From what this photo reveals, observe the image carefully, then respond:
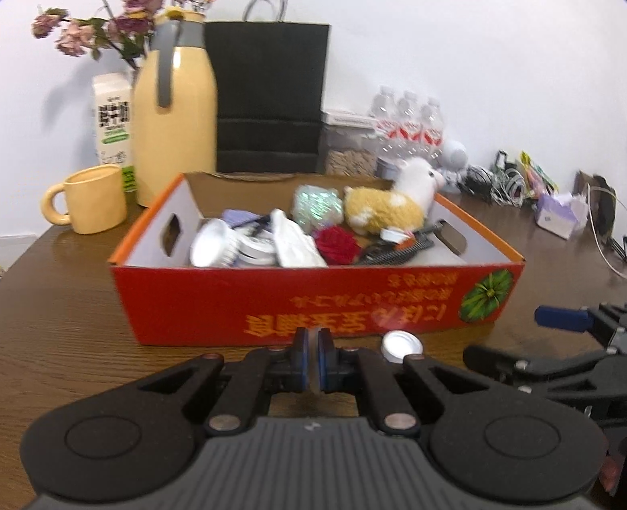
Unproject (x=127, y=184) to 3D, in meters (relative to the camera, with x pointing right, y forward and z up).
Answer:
(-0.352, 0.478, 0.135)

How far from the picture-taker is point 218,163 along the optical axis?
0.54 m

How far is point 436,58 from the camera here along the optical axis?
588 millimetres

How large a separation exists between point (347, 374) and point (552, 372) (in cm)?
11.1

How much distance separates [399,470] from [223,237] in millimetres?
204

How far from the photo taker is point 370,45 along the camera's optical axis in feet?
1.84

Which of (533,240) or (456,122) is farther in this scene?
(456,122)

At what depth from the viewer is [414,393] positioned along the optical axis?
0.08 metres

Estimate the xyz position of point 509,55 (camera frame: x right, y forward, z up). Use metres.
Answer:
(0.566, 0.581, 0.582)

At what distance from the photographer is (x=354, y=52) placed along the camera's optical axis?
56.7cm

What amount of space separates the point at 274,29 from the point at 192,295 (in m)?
0.51

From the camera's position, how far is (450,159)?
2.181ft

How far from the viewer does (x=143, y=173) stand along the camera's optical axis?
1.280 ft

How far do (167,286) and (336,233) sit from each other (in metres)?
0.18

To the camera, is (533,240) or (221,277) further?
(533,240)

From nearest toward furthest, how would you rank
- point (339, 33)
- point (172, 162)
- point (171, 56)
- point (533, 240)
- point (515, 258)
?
point (515, 258) → point (171, 56) → point (172, 162) → point (533, 240) → point (339, 33)

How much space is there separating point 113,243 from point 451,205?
42.5cm

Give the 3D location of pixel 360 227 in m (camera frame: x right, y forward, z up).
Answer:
(0.058, 0.372, 0.034)

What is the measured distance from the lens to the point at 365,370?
8.5 cm

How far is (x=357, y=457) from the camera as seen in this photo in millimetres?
47

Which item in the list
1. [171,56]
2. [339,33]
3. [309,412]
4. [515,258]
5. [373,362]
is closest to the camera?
[373,362]

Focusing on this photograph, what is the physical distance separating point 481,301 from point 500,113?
74.7 cm

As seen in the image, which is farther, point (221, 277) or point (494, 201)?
point (494, 201)
